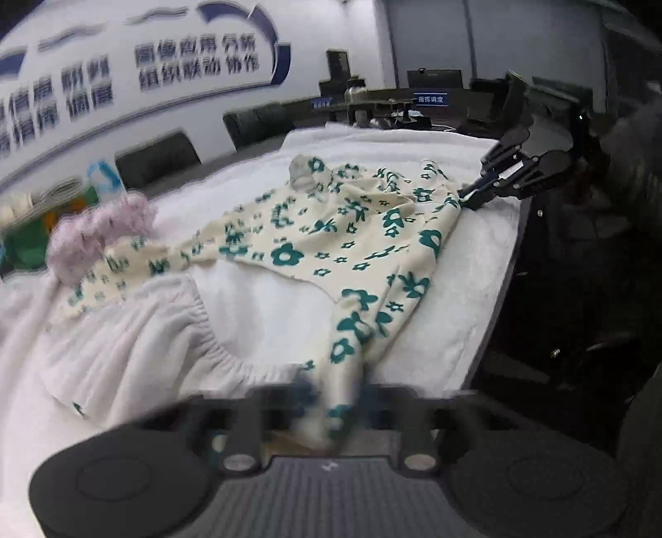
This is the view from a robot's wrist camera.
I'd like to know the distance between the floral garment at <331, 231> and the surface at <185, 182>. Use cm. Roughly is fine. 68 cm
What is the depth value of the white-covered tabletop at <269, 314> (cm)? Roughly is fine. 20 cm
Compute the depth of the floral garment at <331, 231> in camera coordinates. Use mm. 275 mm
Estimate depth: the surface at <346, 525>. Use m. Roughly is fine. 0.04 m
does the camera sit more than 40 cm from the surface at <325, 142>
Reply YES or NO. YES
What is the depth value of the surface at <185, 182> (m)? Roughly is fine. 0.75 m
